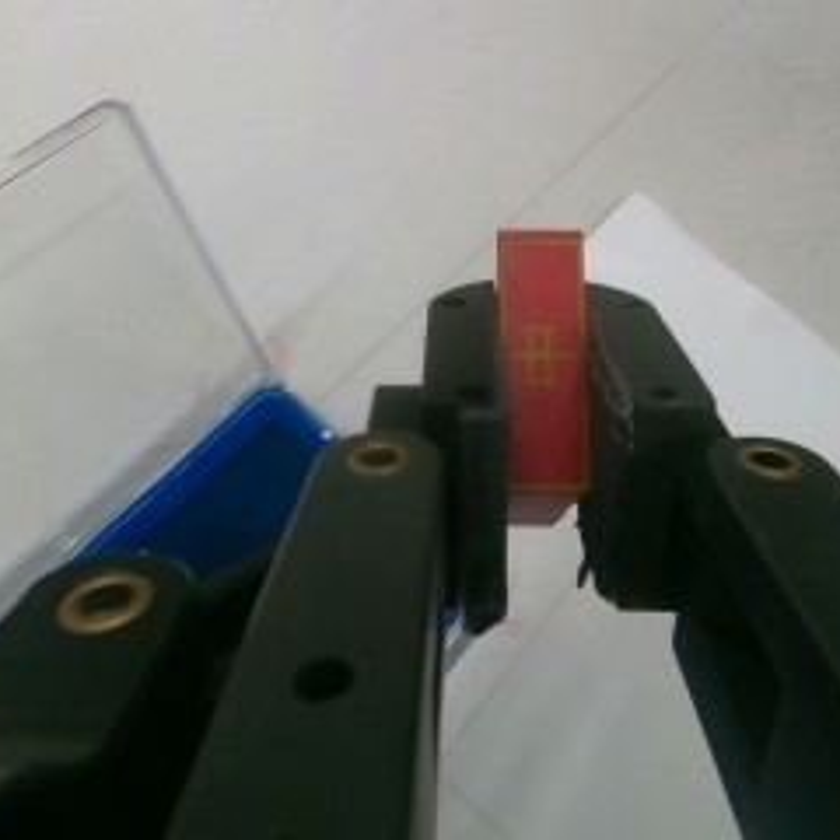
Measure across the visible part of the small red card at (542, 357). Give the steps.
Physical span ≈ 4.1 cm
Edge pixels: (542, 232), (542, 523)
Apparent span = 523 - 232 = 291 px
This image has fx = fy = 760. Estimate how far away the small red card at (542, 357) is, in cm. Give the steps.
Depth = focal length · physical span / apparent span = 760 · 4.1 / 291 = 10.7 cm
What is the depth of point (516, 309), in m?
0.105
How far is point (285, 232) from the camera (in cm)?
25.4
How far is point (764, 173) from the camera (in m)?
0.296
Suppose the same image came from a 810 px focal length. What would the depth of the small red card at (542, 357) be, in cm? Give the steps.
Depth = focal length · physical span / apparent span = 810 · 4.1 / 291 = 11.4 cm
